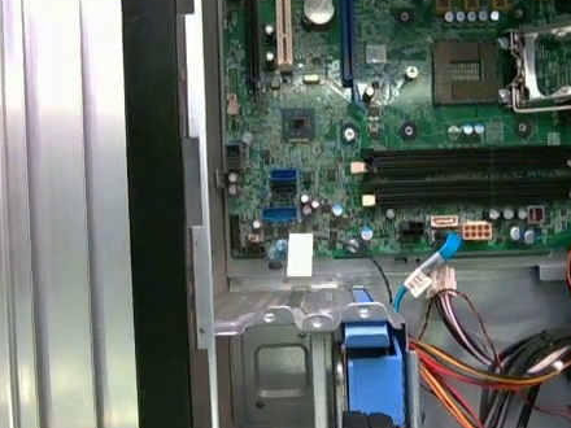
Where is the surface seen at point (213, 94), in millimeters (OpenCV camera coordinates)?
(-43, -73, 323)

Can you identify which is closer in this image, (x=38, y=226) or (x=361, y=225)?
(x=361, y=225)

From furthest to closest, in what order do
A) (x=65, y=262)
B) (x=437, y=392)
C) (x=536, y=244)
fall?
(x=65, y=262) → (x=536, y=244) → (x=437, y=392)

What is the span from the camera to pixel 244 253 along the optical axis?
0.335 metres

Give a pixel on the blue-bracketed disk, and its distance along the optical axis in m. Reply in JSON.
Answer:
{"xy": [371, 353], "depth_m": 0.194}

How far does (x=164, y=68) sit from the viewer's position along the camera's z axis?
18.4 centimetres

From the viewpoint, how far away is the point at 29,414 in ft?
1.196

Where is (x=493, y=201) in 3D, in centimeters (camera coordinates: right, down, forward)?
(13.4, -0.8, 32.1)

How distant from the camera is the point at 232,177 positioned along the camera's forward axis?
0.327 metres

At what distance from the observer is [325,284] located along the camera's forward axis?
0.326m

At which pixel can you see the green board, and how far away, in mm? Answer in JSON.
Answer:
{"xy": [404, 103], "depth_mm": 331}

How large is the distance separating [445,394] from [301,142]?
0.582ft

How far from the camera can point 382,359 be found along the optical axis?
191 mm

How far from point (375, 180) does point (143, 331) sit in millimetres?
188

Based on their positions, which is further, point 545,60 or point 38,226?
point 38,226

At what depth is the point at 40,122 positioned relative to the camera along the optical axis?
1.209ft

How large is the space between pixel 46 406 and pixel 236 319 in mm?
234

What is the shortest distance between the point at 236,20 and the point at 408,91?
0.394 ft

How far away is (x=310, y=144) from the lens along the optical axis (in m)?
0.335
